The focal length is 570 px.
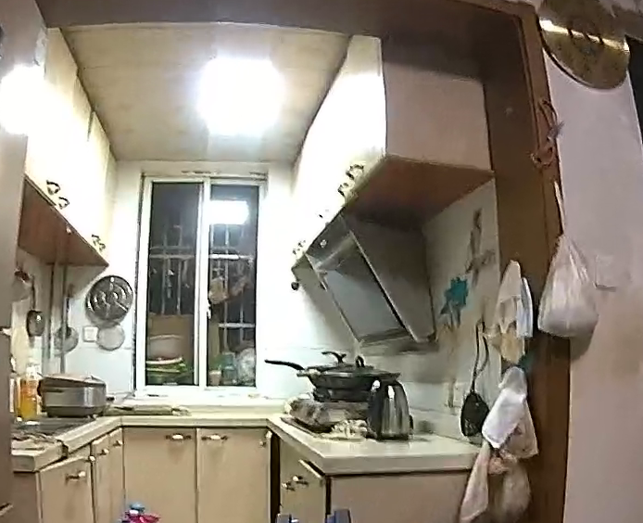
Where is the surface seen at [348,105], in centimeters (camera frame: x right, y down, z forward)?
(10.6, -61.4, 217.5)

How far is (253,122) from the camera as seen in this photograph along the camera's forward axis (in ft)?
10.04

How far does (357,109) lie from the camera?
2.07 meters

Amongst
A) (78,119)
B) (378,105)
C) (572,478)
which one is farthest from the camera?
(78,119)

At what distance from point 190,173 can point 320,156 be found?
4.071 ft

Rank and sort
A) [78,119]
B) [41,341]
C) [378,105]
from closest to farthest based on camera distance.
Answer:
[378,105] → [78,119] → [41,341]

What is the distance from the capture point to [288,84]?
264.5 centimetres

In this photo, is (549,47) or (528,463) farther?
(549,47)

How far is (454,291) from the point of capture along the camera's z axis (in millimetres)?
2112

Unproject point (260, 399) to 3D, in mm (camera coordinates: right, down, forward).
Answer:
(-366, 821, 3345)

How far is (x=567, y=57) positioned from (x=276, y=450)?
7.162ft

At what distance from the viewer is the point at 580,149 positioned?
4.993ft

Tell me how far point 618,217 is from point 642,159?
0.26m

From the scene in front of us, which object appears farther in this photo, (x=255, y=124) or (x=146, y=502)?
(x=255, y=124)

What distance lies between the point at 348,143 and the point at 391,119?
0.43 m

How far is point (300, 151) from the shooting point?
134.48 inches

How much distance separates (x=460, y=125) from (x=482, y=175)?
0.588 ft

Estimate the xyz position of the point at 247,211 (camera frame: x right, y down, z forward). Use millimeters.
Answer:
(-474, -329, 3704)

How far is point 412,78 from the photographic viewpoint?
70.38 inches

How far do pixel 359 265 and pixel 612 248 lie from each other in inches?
45.93

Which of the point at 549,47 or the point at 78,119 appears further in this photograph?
the point at 78,119

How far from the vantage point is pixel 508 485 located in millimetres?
1366

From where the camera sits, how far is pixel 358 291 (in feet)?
8.60
